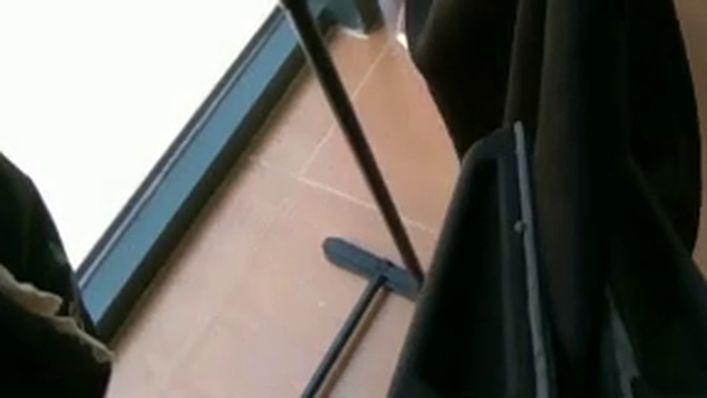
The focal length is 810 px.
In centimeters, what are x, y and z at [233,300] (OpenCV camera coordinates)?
(-20.9, 18.2, 150.9)

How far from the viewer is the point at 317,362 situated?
1.408 metres

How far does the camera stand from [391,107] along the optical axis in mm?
1639

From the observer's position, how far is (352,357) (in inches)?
54.93

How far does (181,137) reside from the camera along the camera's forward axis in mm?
1680

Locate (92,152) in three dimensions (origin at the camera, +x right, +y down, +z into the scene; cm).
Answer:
(-48.5, -9.0, 162.9)

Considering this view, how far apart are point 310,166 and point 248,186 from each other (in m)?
0.126

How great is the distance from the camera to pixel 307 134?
1650mm

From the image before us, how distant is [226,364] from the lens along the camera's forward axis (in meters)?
1.453

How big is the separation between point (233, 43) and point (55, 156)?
427 mm

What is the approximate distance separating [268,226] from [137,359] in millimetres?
325

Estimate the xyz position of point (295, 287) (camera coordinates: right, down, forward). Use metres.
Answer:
(-0.099, 0.159, 1.490)

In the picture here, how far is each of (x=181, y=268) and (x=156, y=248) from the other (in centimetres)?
5.8

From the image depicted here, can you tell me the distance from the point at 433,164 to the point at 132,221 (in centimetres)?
57.6

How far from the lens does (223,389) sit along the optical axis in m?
1.430

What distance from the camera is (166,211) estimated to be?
1.593 m

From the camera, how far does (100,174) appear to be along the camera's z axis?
5.441 ft

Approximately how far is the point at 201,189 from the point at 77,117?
25.0cm
